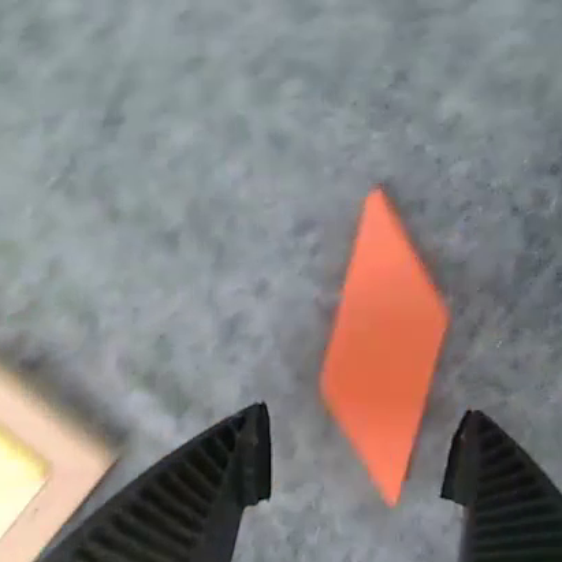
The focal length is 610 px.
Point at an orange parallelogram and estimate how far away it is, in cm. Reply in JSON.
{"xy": [384, 342], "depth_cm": 14.7}
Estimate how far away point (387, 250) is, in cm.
14.5
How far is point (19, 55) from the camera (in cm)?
14.7
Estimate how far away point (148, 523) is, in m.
0.094
